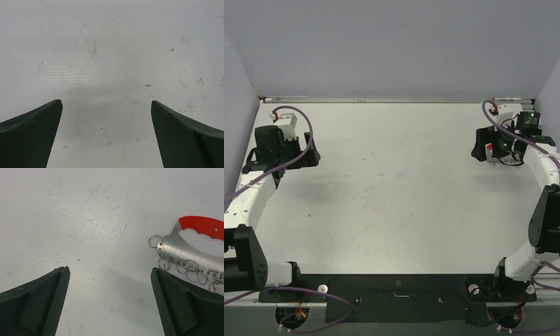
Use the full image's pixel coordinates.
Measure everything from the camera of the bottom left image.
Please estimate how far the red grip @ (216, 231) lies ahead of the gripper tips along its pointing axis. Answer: 100 mm.
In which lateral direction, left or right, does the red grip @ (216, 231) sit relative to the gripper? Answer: Right.
